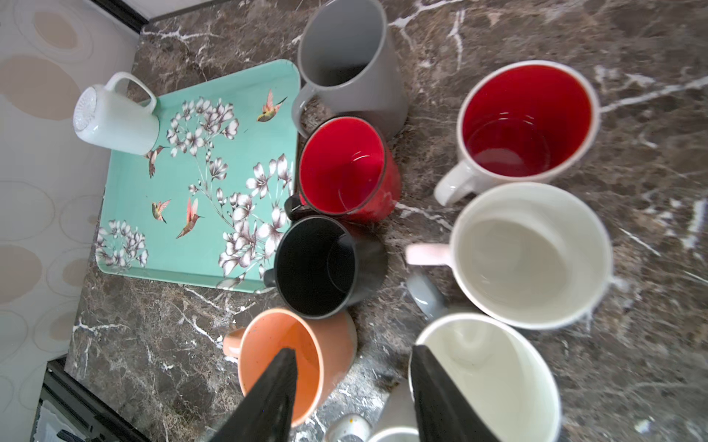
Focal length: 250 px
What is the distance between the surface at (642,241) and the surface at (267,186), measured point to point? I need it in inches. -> It comes to 15.5 inches.
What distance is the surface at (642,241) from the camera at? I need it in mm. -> Close to 203 millimeters.
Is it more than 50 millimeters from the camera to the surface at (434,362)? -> Yes.
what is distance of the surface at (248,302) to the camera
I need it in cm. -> 34.7 centimeters or so.
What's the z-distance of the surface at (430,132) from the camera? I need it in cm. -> Approximately 28.1 centimeters.
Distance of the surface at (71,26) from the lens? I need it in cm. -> Maybe 50.1 centimeters.
